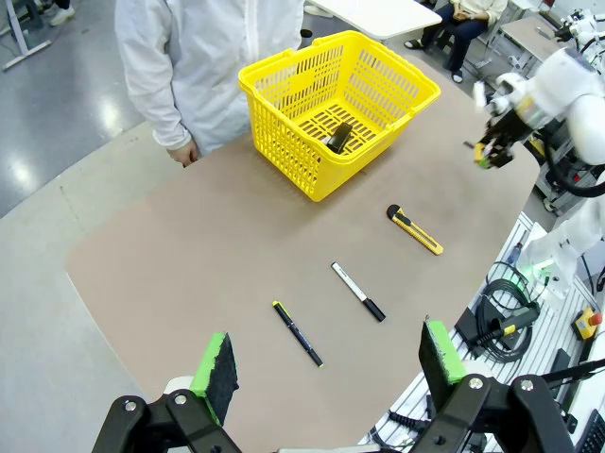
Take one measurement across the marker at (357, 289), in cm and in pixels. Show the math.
Physical span ≈ 13.7 cm
Opposite edges: (333, 262), (382, 319)
Apparent span = √((382 - 333)² + (319 - 262)²) = 75 px
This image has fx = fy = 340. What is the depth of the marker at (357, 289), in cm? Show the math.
Depth = focal length · physical span / apparent span = 340 · 13.7 / 75 = 62.1 cm
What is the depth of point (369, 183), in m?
0.725
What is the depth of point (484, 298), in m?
0.802
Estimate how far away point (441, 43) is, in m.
2.713
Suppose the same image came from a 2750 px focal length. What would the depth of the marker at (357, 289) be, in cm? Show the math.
Depth = focal length · physical span / apparent span = 2750 · 13.7 / 75 = 502.3 cm
